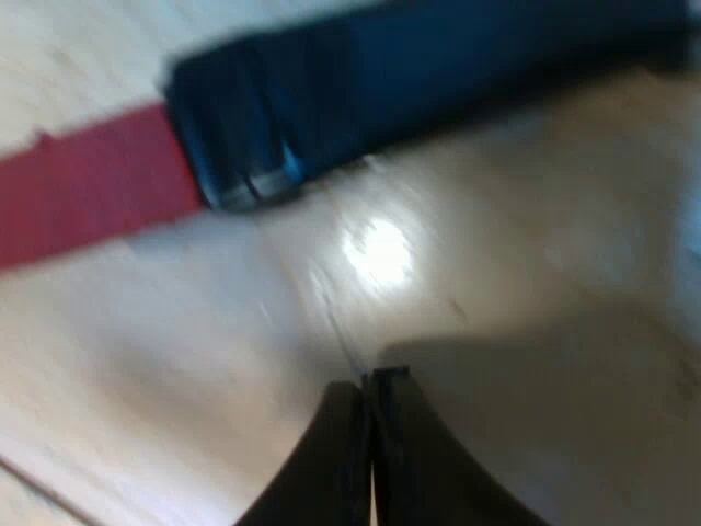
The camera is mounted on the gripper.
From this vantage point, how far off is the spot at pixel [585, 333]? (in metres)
I'd estimate 0.116 metres.

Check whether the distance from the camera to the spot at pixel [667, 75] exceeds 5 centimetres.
yes

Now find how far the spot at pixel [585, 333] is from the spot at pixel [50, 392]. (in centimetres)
roughly 12.1 centimetres

